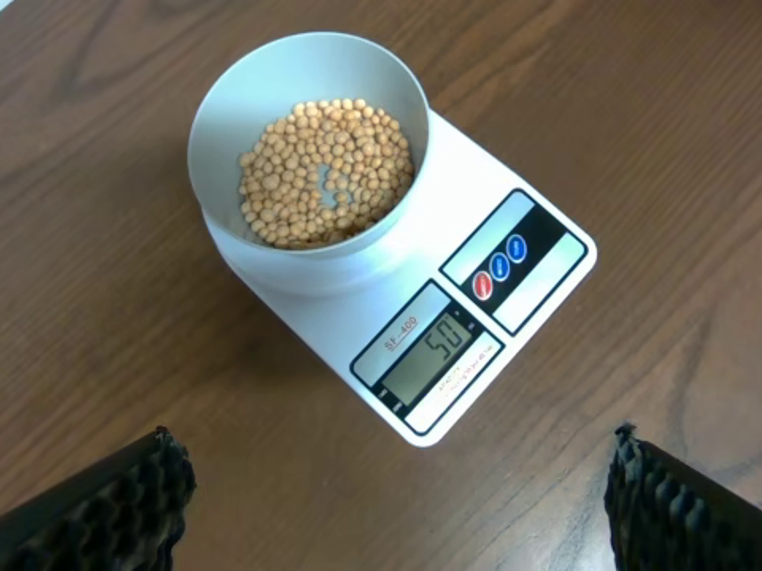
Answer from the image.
**Any idea how wide the scale is in m? A rough figure will do. Leave out the unit.**
0.15

**Distance from the bowl located at (215, 119) to the scale located at (470, 175) in m? A rough figure will do. Leave out the unit.**
0.14

**How long do you think the scale is in m? A rough figure will do. Leave out the unit.**
0.21

